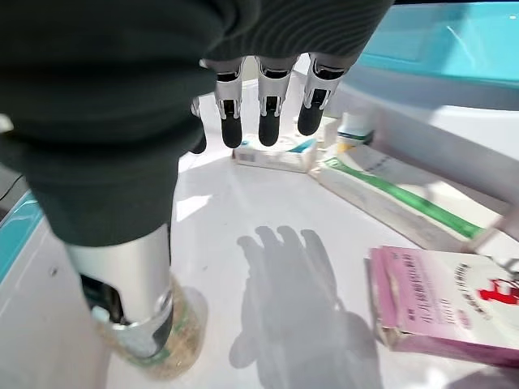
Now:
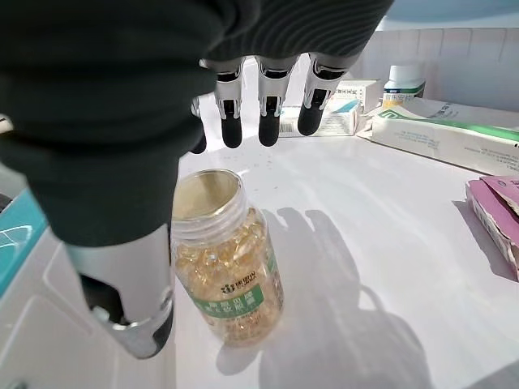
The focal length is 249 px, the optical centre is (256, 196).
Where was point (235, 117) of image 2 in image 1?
on the gripper
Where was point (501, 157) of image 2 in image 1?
[410, 223]
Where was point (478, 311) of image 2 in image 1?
[347, 371]
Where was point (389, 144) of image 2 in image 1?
[332, 189]
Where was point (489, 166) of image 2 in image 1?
[403, 228]
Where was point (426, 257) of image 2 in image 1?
[324, 314]
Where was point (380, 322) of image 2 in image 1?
[271, 373]
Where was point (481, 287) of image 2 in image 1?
[357, 348]
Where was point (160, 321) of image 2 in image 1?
on the gripper
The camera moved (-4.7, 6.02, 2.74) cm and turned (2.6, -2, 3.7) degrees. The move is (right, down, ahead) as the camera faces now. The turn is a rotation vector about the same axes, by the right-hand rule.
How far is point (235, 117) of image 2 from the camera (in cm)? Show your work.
Match in image 1: it moves with the camera, so can't triangulate
Depth by eye ≈ 14.7 cm
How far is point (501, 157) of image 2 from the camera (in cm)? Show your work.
Match in image 1: (410, 223)
Lens distortion: small
With the camera's turn undone = (410, 223) rotated by (-2.6, 2, -3.7) degrees = (425, 225)
Shift in x = 425 - 501 = -76 px
Pixels from centre = 425 - 256 = 169 px
Depth = (focal length × move right - pixels from centre × move ahead) / shift = (249 × (-4.7) - 169 × 2.74) / (-76) = (-1170.3 - 463.06) / (-76) = -1633.36 / (-76) = 21.5 cm
